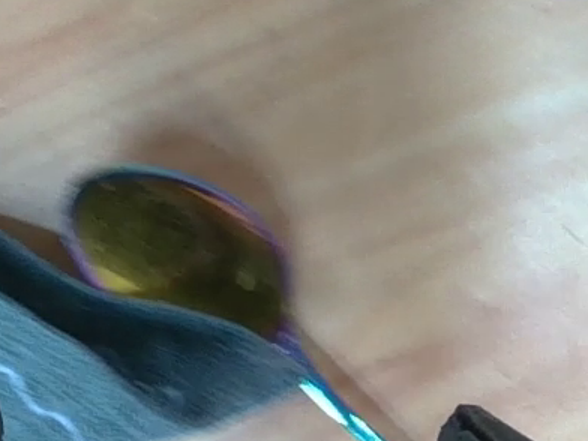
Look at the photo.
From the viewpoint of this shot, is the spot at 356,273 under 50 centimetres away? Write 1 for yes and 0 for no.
1
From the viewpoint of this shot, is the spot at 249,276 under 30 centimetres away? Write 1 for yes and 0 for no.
1
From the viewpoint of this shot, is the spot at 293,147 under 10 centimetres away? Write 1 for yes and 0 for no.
0
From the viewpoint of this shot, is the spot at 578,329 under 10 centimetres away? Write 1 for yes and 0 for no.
0
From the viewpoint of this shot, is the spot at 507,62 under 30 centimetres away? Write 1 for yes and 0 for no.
1
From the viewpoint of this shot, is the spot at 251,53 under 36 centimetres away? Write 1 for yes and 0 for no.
1
